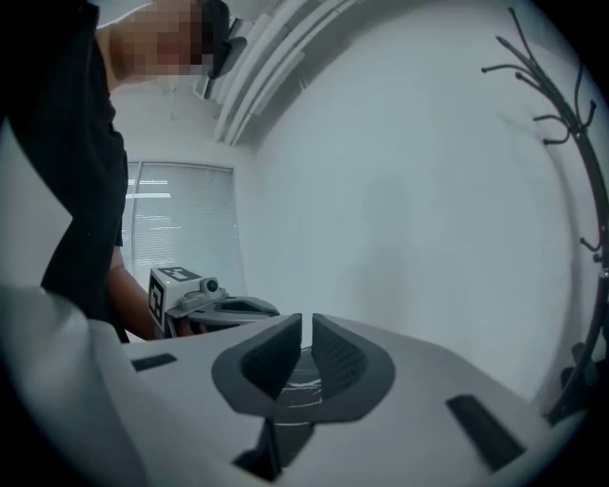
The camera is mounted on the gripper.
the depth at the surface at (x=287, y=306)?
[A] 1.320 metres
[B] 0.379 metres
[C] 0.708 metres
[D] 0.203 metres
A
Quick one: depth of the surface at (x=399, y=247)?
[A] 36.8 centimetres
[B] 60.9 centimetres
B
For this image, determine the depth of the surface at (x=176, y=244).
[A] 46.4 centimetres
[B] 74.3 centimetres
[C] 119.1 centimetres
C
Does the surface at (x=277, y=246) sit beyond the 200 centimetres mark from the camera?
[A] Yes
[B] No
B
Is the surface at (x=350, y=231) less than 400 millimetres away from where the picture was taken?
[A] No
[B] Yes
A
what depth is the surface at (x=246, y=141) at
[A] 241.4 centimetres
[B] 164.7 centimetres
B
